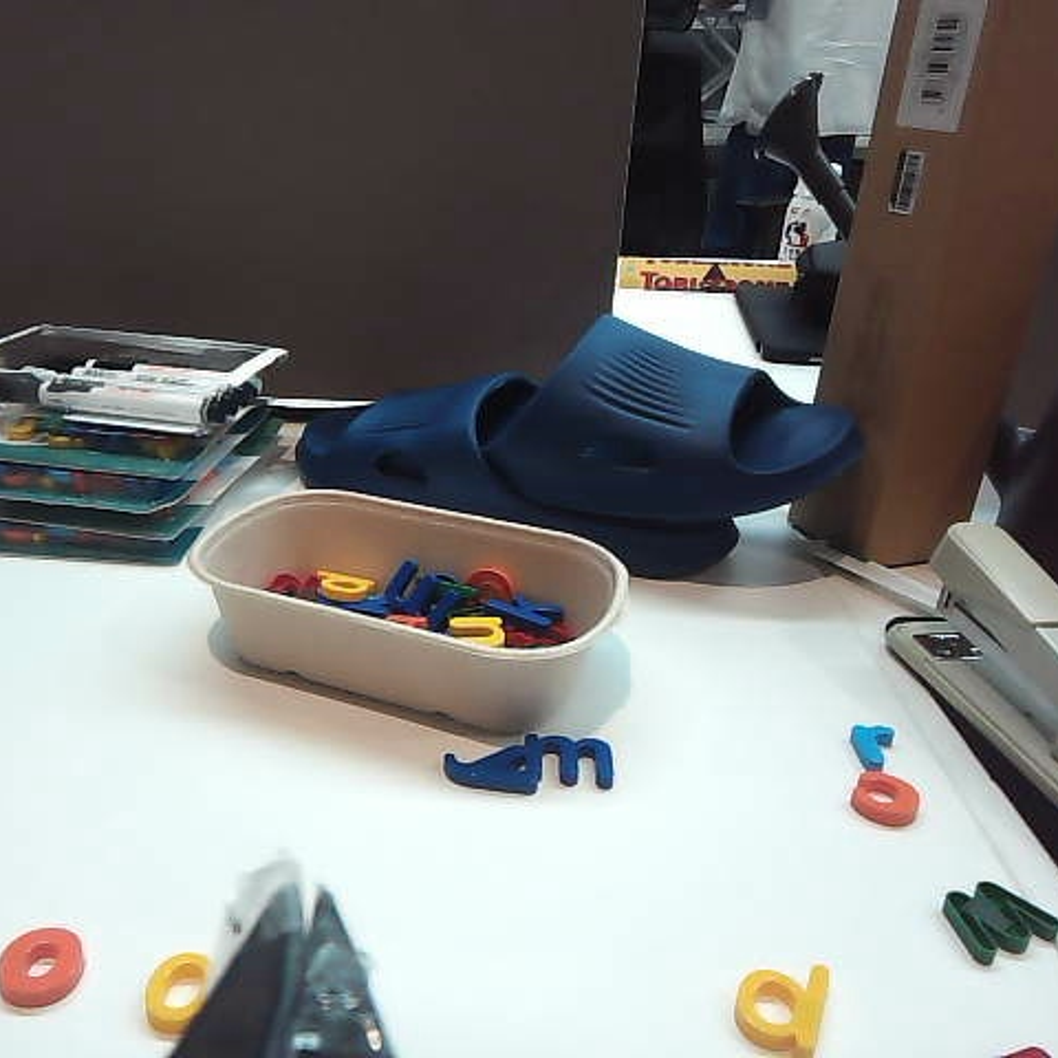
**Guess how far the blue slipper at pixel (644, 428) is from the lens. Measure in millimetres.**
505 mm

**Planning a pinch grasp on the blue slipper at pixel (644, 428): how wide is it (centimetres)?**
9.4 cm

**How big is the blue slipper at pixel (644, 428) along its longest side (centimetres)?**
14.3 cm

